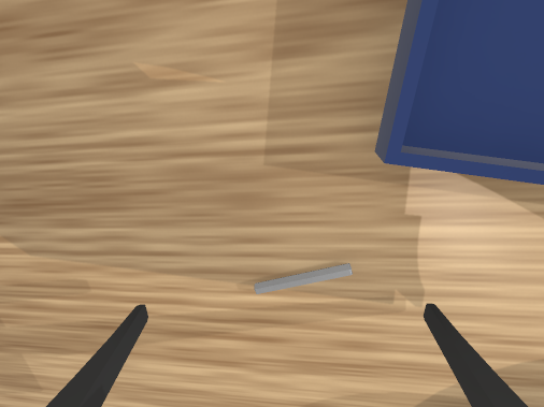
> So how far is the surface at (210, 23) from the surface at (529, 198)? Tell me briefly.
My estimate is 11.1 centimetres.
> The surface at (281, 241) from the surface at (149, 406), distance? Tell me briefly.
Around 12.6 centimetres, point to point.
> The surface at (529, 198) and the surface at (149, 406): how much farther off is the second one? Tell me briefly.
7.3 centimetres.
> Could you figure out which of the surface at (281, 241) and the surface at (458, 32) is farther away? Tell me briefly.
That would be the surface at (281, 241).
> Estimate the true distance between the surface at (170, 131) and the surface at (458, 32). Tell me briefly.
~9.0 centimetres
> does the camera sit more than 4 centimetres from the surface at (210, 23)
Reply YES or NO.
YES.
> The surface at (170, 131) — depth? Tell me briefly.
It's about 9.8 centimetres away.
